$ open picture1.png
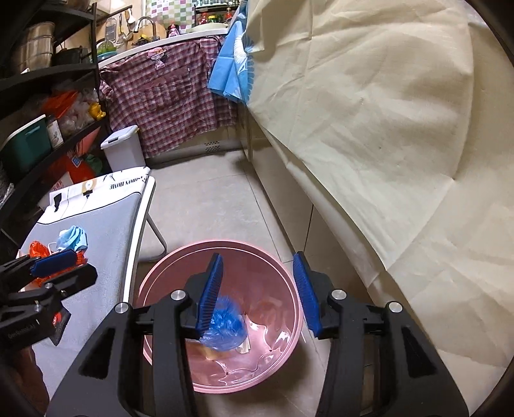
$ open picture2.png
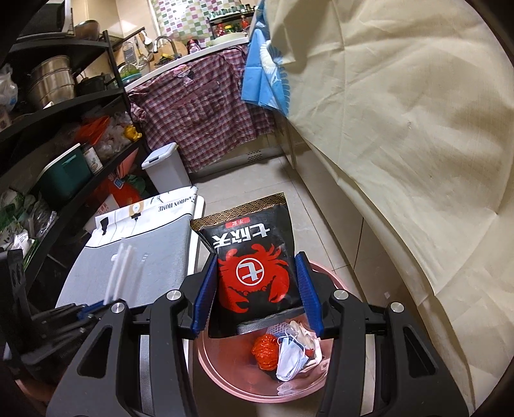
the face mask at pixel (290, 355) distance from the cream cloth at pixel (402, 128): 43 cm
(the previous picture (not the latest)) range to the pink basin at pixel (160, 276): 30 cm
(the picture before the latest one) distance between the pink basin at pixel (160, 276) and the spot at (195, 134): 102 cm
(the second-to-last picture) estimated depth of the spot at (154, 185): 45 cm
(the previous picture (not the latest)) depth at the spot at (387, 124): 10 cm
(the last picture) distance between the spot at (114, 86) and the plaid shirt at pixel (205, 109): 66 cm
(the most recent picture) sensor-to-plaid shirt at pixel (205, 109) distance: 102 cm
